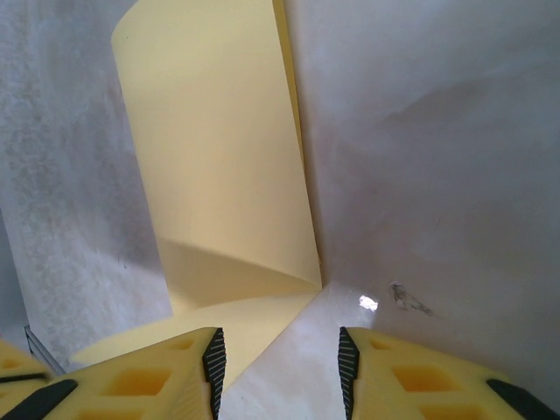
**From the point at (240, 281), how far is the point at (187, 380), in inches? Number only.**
2.6

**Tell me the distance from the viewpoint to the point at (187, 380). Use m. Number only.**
0.067

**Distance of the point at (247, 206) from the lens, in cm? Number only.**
12.1

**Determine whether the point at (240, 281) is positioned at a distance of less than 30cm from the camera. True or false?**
true

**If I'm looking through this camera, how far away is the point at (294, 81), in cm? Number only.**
9.8

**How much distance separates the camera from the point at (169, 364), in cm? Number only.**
7.0

